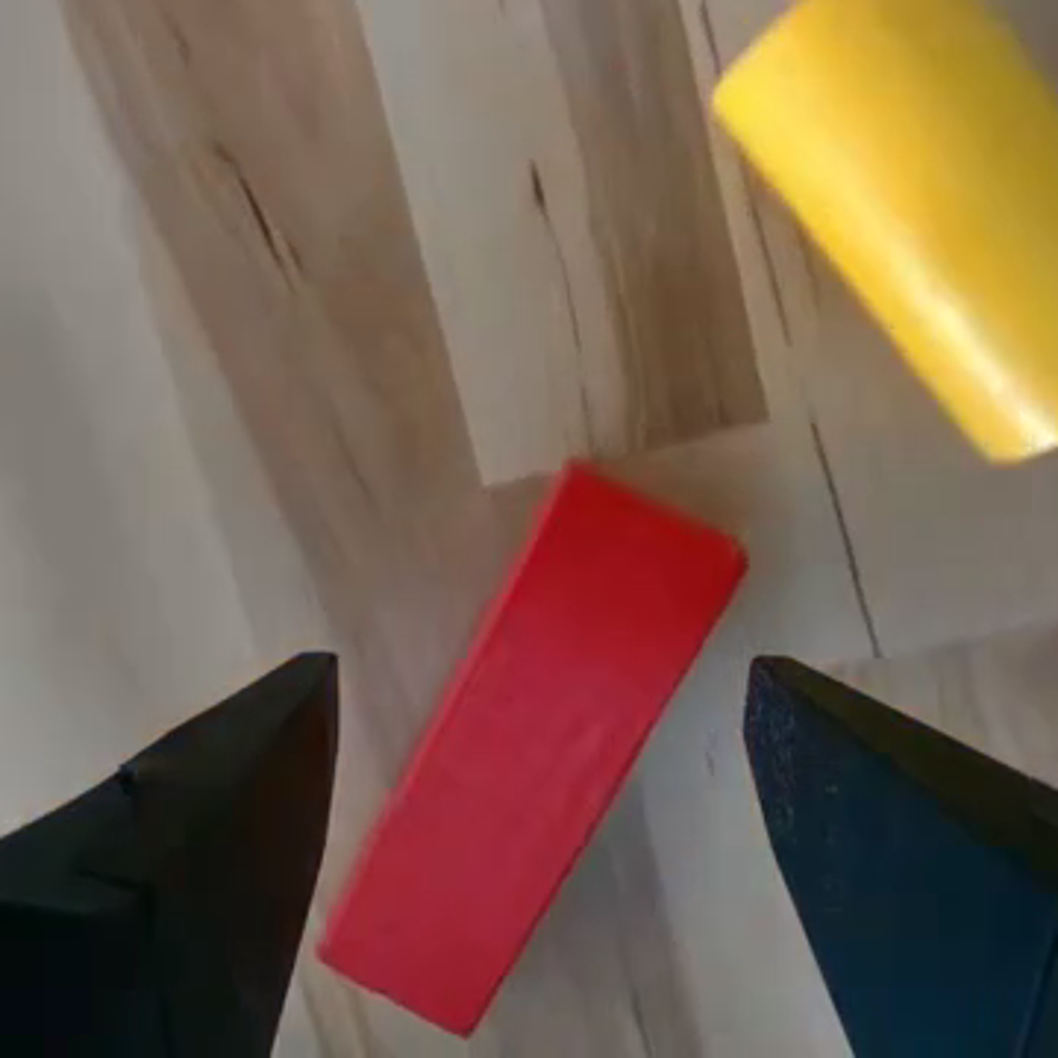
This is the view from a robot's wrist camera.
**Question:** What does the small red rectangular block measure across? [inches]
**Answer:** about 1.2 inches

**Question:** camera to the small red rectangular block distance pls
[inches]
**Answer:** about 5.4 inches

